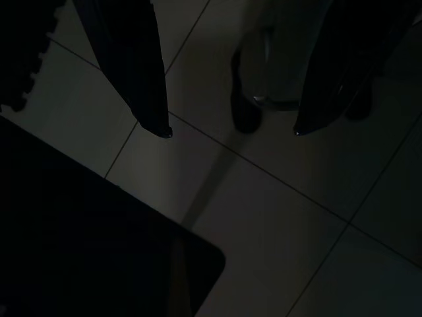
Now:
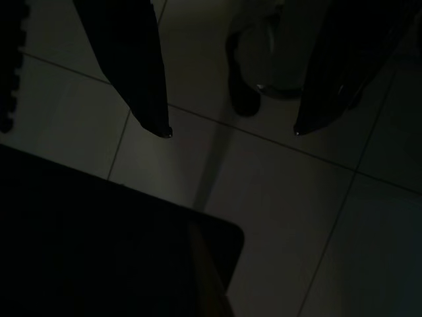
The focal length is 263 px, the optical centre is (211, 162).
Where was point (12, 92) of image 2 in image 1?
[32, 73]
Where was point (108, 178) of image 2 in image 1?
[105, 177]
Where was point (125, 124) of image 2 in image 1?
[133, 128]
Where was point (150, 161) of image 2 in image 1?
[150, 169]
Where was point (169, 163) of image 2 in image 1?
[168, 175]
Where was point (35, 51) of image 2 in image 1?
[63, 40]
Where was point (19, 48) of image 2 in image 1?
[48, 34]
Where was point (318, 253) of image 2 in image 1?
[295, 294]
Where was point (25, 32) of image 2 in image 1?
[57, 20]
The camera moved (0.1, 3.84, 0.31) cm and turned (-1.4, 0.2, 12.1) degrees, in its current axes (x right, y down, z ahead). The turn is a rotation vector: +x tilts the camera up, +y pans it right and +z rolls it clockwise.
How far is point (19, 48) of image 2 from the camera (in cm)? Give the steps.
Same point in image 1: (48, 34)
Lens distortion: small
With the camera's turn undone = (48, 34) rotated by (1.4, -0.2, -12.1) degrees = (21, 64)
Disparity in y = 64 - 48 = 16 px
Pixels from centre = 64 - 162 = -98 px
Depth = (focal length · move down - pixels from centre · move ahead) / disparity = (263 · 3.84 - (-98) · 0.31) / 16 = (1009.92 - (-30.38)) / 16 = 1040.3 / 16 = 65.0 cm
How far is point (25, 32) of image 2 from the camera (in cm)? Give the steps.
Same point in image 1: (57, 20)
Lens distortion: small
With the camera's turn undone = (57, 20) rotated by (1.4, -0.2, -12.1) degrees = (26, 48)
Disparity in y = 48 - 32 = 16 px
Pixels from centre = 48 - 162 = -114 px
Depth = (focal length · move down - pixels from centre · move ahead) / disparity = (263 · 3.84 - (-114) · 0.31) / 16 = (1009.92 - (-35.34)) / 16 = 1045.26 / 16 = 65.3 cm
